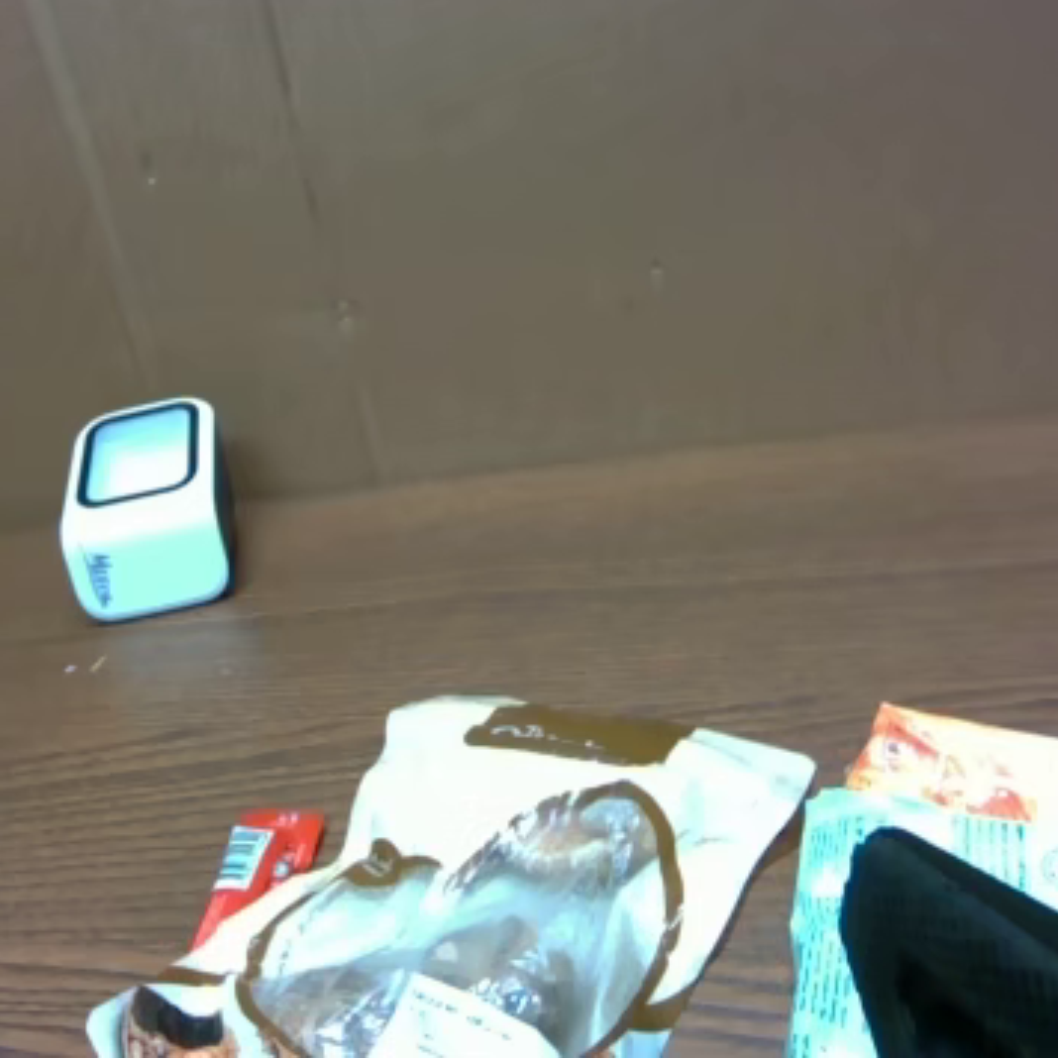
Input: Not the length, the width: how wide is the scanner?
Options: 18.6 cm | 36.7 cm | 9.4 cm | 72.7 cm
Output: 9.4 cm
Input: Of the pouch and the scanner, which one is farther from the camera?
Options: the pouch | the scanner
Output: the scanner
